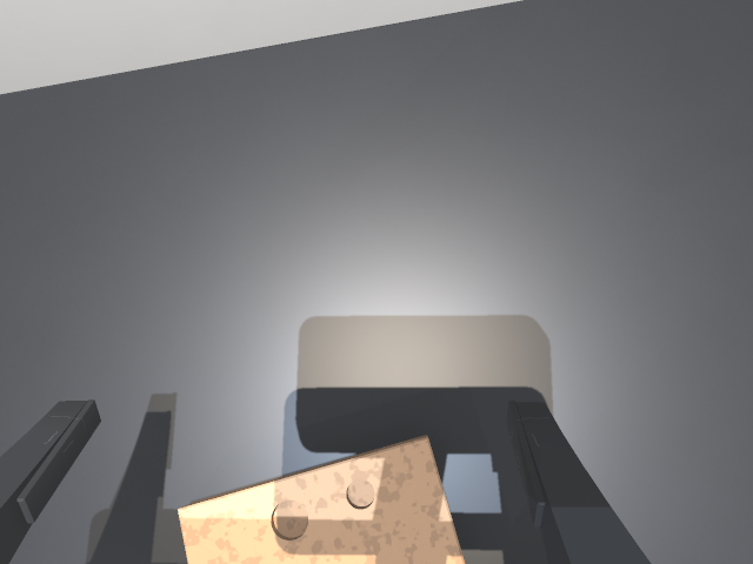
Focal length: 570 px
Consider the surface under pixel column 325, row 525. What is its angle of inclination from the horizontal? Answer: 0 deg
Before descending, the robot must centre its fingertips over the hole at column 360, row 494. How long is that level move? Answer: 2 centimeters
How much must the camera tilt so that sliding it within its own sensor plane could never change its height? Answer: 12 deg
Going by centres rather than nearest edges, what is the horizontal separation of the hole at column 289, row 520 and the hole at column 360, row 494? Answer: 2 centimeters
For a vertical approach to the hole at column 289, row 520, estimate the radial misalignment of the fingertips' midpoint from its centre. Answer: 3 centimeters
